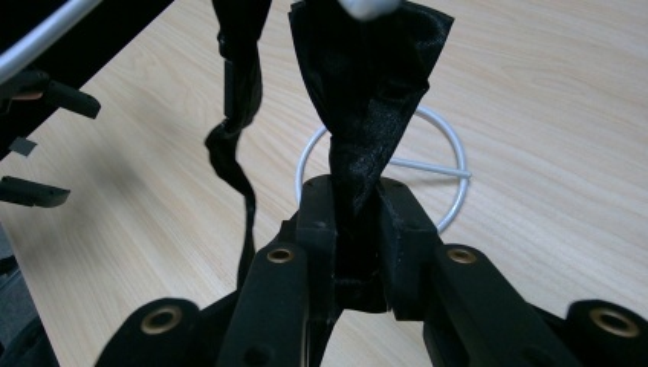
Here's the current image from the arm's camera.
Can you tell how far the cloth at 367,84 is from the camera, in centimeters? around 8.0 cm
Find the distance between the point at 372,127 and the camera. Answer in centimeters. around 8.4 cm
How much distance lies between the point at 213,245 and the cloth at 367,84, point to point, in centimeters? around 24.2 cm
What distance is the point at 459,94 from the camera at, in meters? around 0.277 m
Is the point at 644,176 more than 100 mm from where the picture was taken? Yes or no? yes
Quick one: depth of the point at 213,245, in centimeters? around 28.4 cm
